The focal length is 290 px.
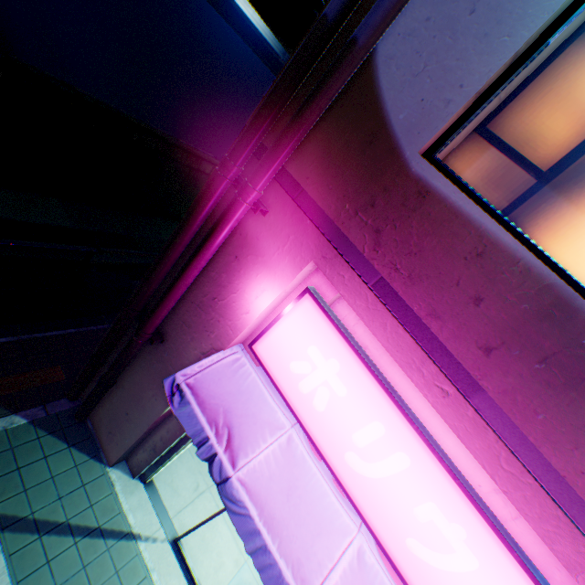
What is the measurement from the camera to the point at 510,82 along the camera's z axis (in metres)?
2.58

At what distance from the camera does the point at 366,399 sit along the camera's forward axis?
2961mm

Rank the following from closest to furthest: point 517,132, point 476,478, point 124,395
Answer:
point 517,132 < point 476,478 < point 124,395

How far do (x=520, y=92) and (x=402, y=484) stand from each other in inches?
151

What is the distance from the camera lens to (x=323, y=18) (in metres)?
2.56

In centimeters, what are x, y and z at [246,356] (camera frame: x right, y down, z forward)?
(-61, 86, 388)

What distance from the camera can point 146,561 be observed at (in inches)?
187

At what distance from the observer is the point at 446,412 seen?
8.30 ft

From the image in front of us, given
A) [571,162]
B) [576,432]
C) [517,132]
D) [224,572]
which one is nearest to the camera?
[576,432]

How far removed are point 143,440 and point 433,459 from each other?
4.70 metres

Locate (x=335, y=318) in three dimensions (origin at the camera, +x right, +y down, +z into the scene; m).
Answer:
(0.46, 0.28, 3.15)

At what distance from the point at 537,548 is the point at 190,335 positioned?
14.1 feet

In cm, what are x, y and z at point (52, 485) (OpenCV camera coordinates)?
(-378, 305, 461)

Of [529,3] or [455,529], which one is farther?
[455,529]

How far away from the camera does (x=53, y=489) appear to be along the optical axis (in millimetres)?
4590

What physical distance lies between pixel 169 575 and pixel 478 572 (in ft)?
15.9

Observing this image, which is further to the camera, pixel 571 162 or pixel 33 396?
pixel 33 396

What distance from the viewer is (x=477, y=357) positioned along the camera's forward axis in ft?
7.88

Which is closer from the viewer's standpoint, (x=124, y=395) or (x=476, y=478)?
(x=476, y=478)

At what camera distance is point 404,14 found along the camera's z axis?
257 centimetres

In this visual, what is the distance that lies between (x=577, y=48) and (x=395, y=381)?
11.2ft

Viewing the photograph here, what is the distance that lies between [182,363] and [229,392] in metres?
1.00

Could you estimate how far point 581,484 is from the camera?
2113mm
